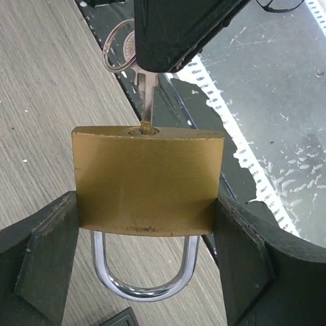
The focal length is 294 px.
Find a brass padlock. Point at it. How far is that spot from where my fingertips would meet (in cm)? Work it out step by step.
Where the fingertips would meet: at (143, 200), depth: about 14.9 cm
Brass padlock: at (147, 176), depth: about 12.8 cm
Ahead = object depth - fingertip depth = 12.8 - 14.9 = -2.1 cm
Right of the fingertips: about 0.2 cm
Down from the fingertips: about -1.3 cm
Straight-line distance = sqrt(ahead^2 + right^2 + down^2) = sqrt((-2.1)^2 + 0.2^2 + (-1.3)^2) = 2.5 cm
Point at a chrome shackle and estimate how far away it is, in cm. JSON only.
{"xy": [144, 294], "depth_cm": 16.4}
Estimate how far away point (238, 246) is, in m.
0.102
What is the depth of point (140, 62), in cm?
10.7
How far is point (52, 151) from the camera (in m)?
0.278
